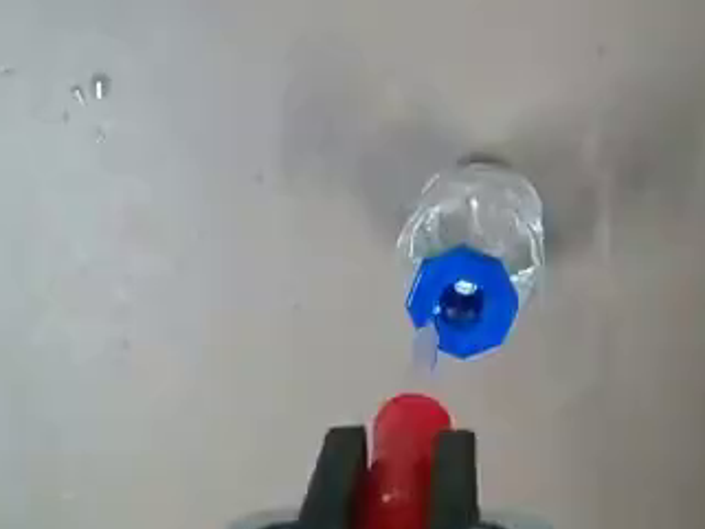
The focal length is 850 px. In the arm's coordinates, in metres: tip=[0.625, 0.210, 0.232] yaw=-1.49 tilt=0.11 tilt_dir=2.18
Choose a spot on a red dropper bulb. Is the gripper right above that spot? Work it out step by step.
Red dropper bulb: pixel (403, 464)
Where the gripper would land: (404, 470)
Error right in the image ~ 0.002 m
Error up in the image ~ 0.007 m
Image right, in the arm's axes = (cos(yaw), sin(yaw)) = (cos(-1.49), sin(-1.49)) = (0.081, -0.997)
Image up, in the arm's axes = (-sin(yaw), cos(yaw)) = (0.997, 0.081)
Move = error right * image right + error up * image up = 0.002 * (0.081, -0.997) + 0.007 * (0.997, 0.081) = (0.007, -0.001) m
Goal = tip + move = (0.625, 0.210) + (0.007, -0.001) = (0.632, 0.209) m
Length of the move = sqrt(0.007**2 + (-0.001)**2) = 0.007 m
Lined up (within 0.02 m)? 0.007 < 0.02, so yes
